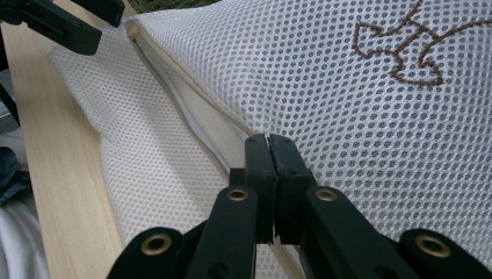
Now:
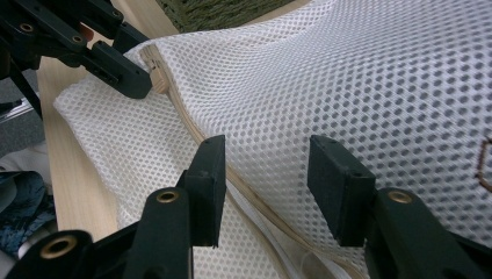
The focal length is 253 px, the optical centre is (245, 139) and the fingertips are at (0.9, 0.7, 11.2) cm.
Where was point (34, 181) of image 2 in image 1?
[7, 158]
